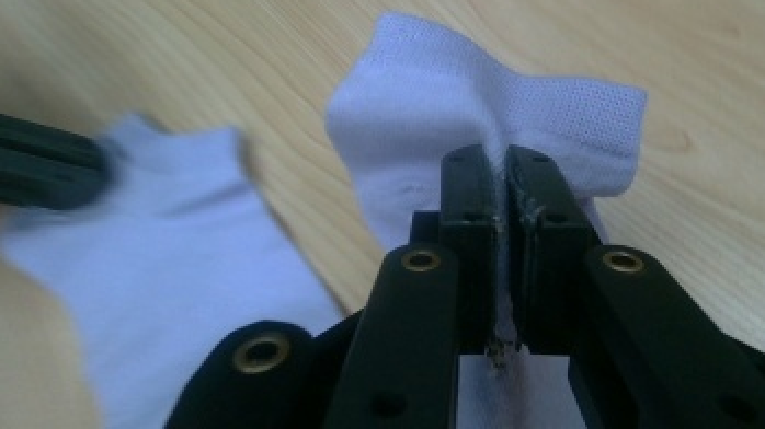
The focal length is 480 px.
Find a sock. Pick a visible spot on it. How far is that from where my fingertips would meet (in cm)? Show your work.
Where the fingertips would meet: at (484, 193), depth ≈ 11.2 cm
Sock: at (172, 265), depth ≈ 18.3 cm
Ahead = object depth − fingertip depth = 18.3 − 11.2 = 7.1 cm
Right of the fingertips ≈ -11.5 cm
Down from the fingertips ≈ 3.2 cm
Total distance = √(ahead² + right² + down²) = √(7.1² + (-11.5)² + 3.2²) = 13.9 cm
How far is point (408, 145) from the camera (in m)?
0.108
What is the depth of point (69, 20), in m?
0.249
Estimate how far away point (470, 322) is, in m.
0.077
